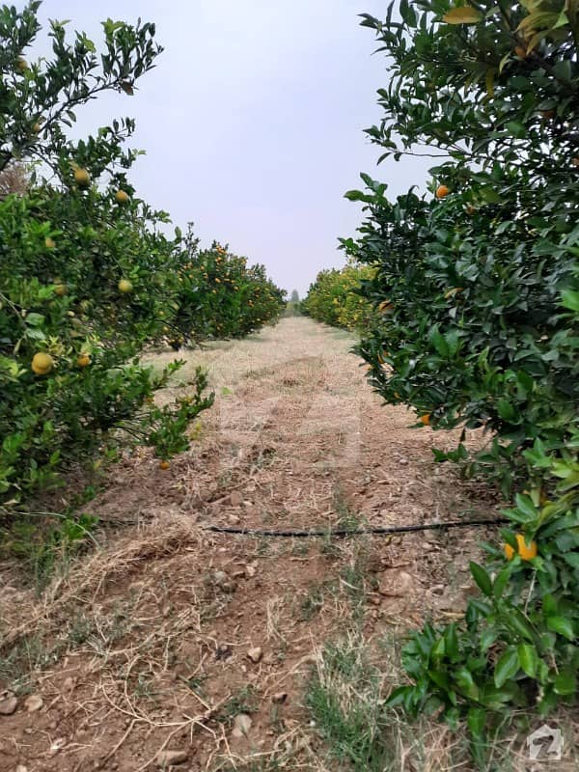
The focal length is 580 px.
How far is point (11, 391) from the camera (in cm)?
269.5
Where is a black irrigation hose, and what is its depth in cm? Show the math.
Location: (354, 532)
Endpoints: (204, 529), (508, 520)
Span in the image = √((508 - 204)² + (529 - 520)²) = 304 px
Actual span ≈ 155.0 cm
Distance = focal length · actual span / span in the image = 580 · 155.0 / 304 = 295.7 cm
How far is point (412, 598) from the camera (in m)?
2.577
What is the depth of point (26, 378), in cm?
270.8
